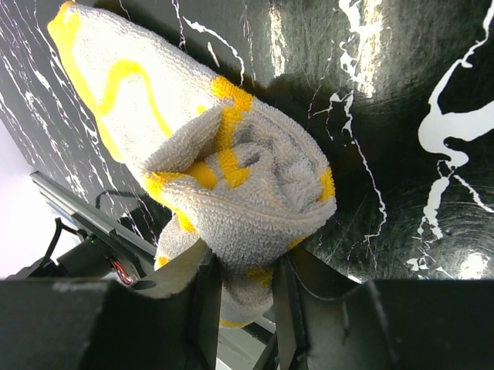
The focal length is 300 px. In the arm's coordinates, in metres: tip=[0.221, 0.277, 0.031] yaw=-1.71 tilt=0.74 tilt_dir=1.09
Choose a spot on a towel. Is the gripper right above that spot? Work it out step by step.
Towel: pixel (242, 177)
Where the gripper would land: (273, 205)
Offset right in the image ≈ 0.009 m (measured in the arm's xy plane; from this camera angle, the point appears left of the landing spot)
Offset up in the image ≈ 0.041 m
Image right, in the arm's axes = (cos(yaw), sin(yaw)) = (cos(-1.71), sin(-1.71)) = (-0.139, -0.990)
Image up, in the arm's axes = (-sin(yaw), cos(yaw)) = (0.990, -0.139)
Move = offset right · image right + offset up · image up = 0.009 · (-0.139, -0.990) + 0.041 · (0.990, -0.139) = (0.039, -0.015) m
Goal = tip + move = (0.221, 0.277) + (0.039, -0.015) = (0.260, 0.262) m
Distance to move = √(0.039² + (-0.015)²) = 0.042 m
Lined up (within 0.02 m)? 0.042 ≥ 0.02, so no
